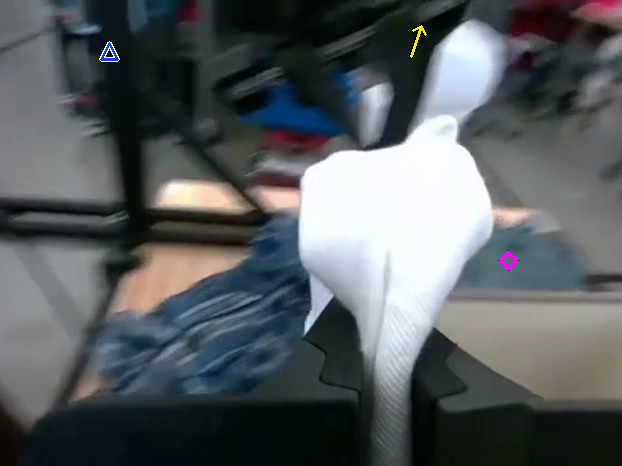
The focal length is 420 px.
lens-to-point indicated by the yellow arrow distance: 26.1 cm
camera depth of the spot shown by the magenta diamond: 47.2 cm
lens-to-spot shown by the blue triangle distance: 46.9 cm
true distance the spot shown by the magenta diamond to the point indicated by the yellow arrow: 30.9 cm
